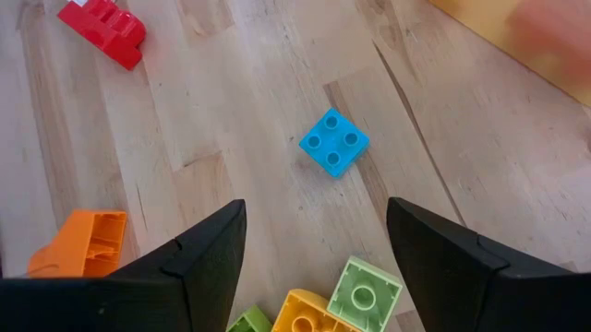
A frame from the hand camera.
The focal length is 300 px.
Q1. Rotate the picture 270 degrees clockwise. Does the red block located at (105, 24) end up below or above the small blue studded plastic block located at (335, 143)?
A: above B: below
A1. B

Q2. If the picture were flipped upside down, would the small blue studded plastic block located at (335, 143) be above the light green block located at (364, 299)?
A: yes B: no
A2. B

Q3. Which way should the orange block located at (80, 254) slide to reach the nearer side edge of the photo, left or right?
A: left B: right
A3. A

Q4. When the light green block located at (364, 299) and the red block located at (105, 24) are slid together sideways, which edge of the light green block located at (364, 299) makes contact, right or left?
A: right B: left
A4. B

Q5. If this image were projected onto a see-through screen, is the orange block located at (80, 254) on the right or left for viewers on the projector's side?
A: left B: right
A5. A

